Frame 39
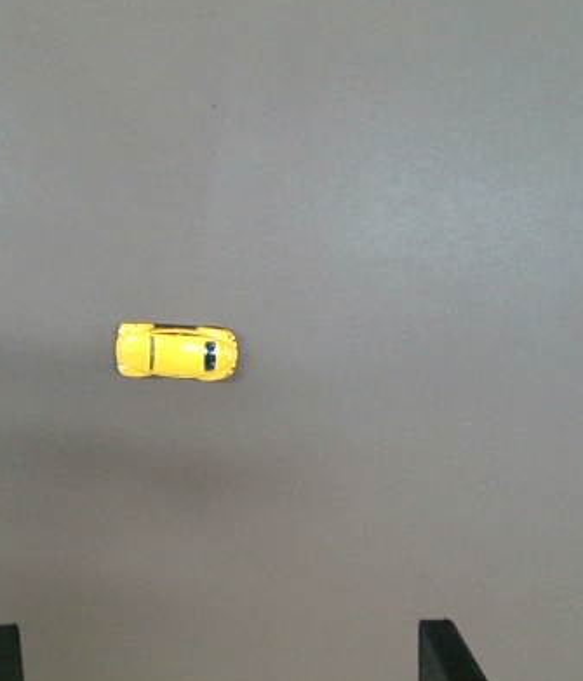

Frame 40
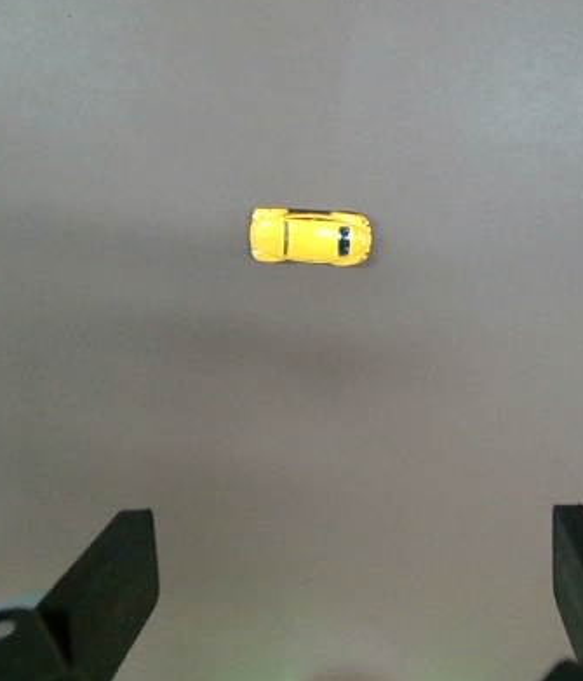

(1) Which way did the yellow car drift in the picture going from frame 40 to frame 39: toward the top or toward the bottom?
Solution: Toward the bottom
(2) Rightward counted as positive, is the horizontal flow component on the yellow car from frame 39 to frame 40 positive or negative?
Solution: Positive
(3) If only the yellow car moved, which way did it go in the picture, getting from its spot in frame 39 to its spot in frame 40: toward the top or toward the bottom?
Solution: Toward the top
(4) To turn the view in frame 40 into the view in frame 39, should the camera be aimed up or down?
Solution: Up
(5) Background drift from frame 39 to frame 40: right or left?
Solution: Right
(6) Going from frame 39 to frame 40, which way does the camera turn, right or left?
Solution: Left
